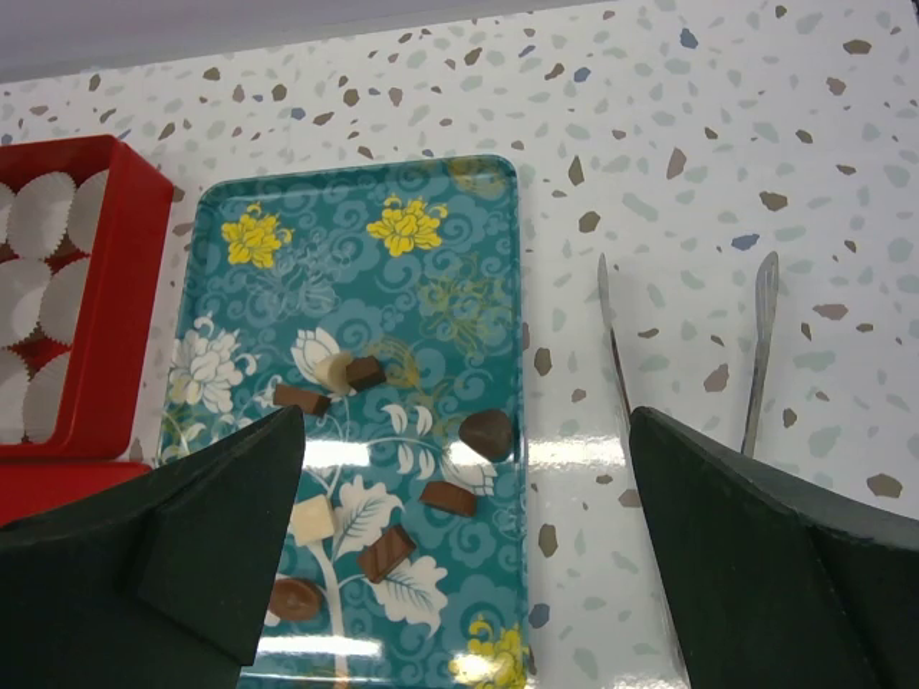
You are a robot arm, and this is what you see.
Question: Give the sideways direction in the photo in which the red box at pixel <112, 326> must be moved to align with the gripper.
Answer: Right.

Question: Will the fingertips go beyond the white square at pixel <310, 517> if the gripper is pushed forward 5 centimeters?
Answer: No.

Question: In the wrist camera image, does the white square at pixel <310, 517> need to be moved right or left to be at the red box at pixel <112, 326>?
Answer: Left.

Question: Which sideways direction, as seen in the image, moves the gripper toward the teal flowered tray at pixel <388, 261>?
Answer: Left.

Question: Compared to the white square at pixel <310, 517>, is the teal flowered tray at pixel <388, 261> down or up on screen?
Answer: Up.

Question: Does pushing the gripper 30 centimeters ahead make its fingertips overshoot the teal flowered tray at pixel <388, 261>?
Answer: Yes.

Question: moving the gripper 10 centimeters forward: do the fingertips end up short of the red box at pixel <112, 326>?
Answer: Yes.

